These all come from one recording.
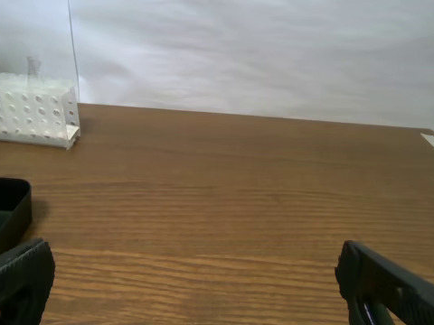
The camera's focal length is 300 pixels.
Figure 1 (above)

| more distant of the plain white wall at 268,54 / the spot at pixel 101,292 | The plain white wall at 268,54 |
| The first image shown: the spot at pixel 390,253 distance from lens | 35.3cm |
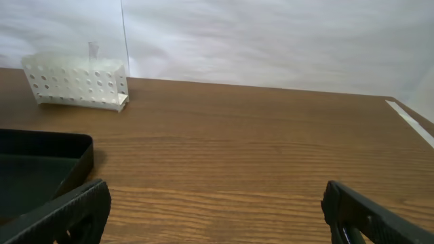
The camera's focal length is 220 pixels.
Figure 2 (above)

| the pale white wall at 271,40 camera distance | 57.7cm |
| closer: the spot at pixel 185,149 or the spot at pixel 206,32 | The spot at pixel 185,149 |
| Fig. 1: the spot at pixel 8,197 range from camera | 31.0cm |
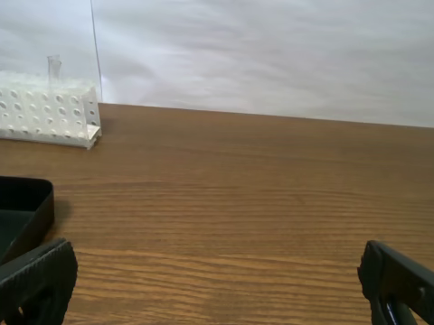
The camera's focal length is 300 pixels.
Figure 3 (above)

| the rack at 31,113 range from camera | 44.1cm |
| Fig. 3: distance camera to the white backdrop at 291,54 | 57.9cm |
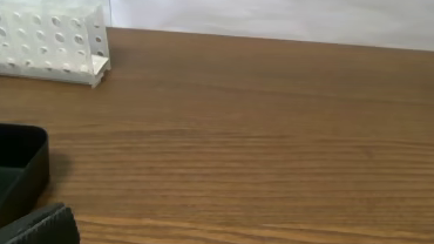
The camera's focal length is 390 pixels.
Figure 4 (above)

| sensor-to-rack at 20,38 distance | 46.5cm |
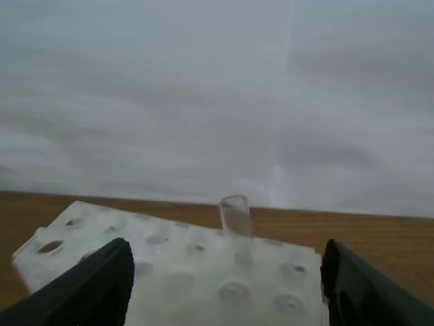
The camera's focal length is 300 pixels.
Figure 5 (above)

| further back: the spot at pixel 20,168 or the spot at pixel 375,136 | The spot at pixel 20,168 |
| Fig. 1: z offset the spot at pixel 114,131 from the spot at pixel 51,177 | 13.1cm |
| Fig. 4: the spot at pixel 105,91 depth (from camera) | 47.5cm |
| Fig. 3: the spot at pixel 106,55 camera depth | 56.1cm |
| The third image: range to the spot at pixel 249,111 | 64.0cm |
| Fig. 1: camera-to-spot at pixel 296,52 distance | 59.2cm |
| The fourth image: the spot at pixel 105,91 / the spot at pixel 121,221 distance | 20.6cm |
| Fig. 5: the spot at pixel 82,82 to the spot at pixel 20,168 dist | 15.7cm |
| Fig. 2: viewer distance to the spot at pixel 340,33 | 57.3cm |
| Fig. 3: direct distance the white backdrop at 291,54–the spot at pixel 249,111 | 14.1cm |
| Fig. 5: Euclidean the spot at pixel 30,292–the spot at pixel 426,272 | 36.4cm |
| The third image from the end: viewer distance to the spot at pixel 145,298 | 26.1cm |
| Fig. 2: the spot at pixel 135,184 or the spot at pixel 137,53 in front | The spot at pixel 135,184 |
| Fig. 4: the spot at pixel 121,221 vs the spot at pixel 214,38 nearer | The spot at pixel 121,221 |
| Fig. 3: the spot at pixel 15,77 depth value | 46.0cm |
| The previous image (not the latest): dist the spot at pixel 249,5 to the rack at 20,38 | 31.6cm |
